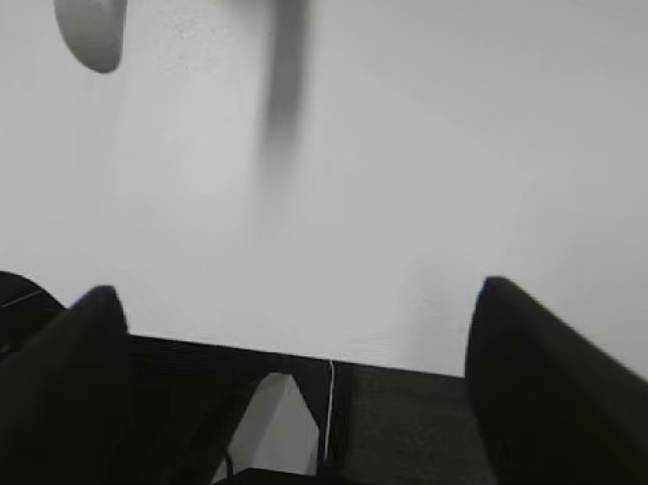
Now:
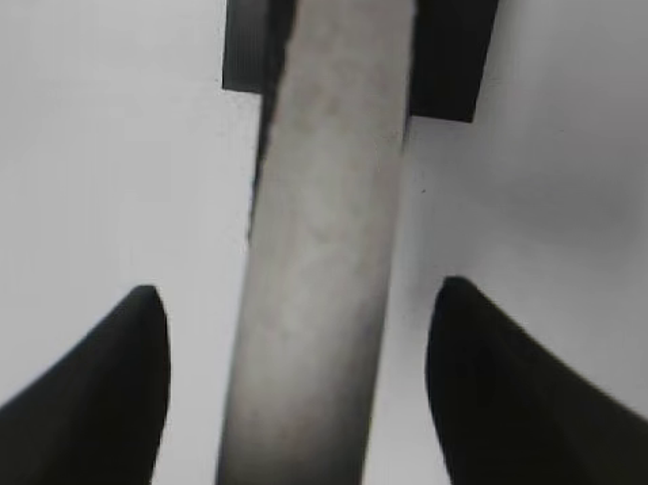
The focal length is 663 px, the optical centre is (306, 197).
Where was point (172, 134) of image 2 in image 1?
hidden
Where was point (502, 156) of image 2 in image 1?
[315, 5]
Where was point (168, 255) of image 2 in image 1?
[103, 92]
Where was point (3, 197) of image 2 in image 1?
out of view
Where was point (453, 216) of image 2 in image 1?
[289, 48]
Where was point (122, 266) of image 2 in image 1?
[71, 103]
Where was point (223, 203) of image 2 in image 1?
[141, 51]
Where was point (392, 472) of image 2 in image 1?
[263, 266]
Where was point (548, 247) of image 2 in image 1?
[352, 65]
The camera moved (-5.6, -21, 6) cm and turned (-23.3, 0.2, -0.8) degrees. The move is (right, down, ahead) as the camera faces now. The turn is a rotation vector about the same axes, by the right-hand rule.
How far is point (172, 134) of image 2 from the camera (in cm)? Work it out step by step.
In image 1: hidden, so can't triangulate
Depth ≈ 21.8 cm
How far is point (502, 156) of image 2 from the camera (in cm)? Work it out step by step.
In image 1: (315, 5)
Lens distortion: small
Corrected for the turn = (315, 5) rotated by (23.3, -0.2, 0.8) degrees = (320, -348)
Shift in y = -348 − 156 = -504 px
Pixels from centre = -348 − 197 = -545 px
Depth = (focal length × move down − pixels from centre × move ahead) / shift = (663 × (-21) − (-545) × 6) / (-504) = (-13923 − (-3270)) / (-504) = -10653 / (-504) = 21.1 cm
